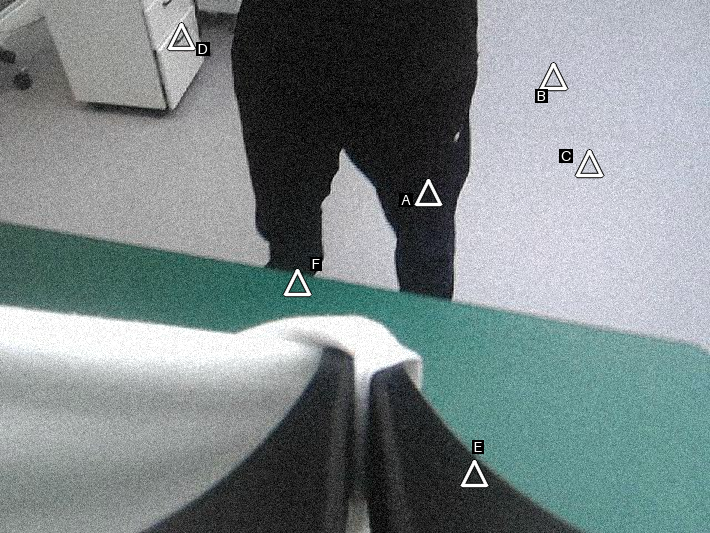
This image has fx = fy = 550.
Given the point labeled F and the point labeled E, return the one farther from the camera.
The point labeled F, by depth.
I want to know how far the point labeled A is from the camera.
Looks like 0.96 m.
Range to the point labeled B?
That's 2.35 m.
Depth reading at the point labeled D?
About 2.31 m.
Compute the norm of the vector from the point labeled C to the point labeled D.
Estimated: 1.70 m.
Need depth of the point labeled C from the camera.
It's about 1.96 m away.
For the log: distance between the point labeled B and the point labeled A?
Best guess: 1.68 m.
